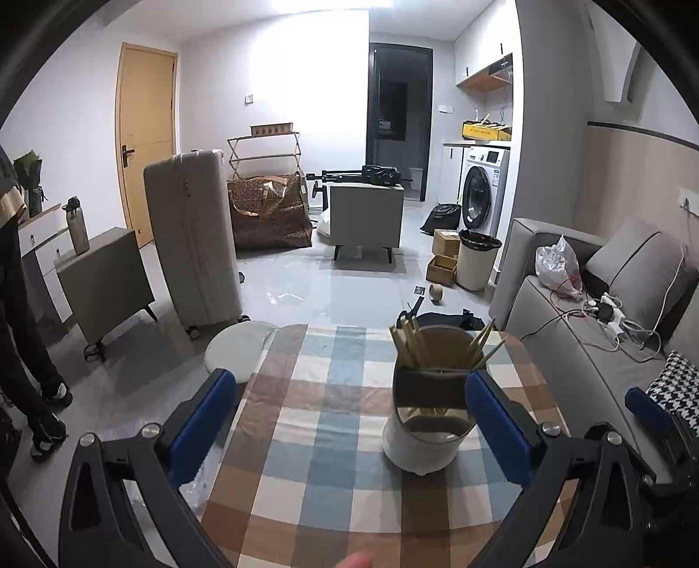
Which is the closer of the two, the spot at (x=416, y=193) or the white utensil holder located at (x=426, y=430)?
white utensil holder located at (x=426, y=430)
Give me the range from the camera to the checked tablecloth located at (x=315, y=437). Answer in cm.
36.4
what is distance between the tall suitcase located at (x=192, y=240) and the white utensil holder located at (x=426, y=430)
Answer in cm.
92.5
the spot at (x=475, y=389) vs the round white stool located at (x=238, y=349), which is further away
round white stool located at (x=238, y=349)
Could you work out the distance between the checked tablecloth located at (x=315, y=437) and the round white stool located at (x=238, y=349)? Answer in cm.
47.8
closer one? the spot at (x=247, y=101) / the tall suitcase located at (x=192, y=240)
tall suitcase located at (x=192, y=240)
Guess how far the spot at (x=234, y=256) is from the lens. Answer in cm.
104.3
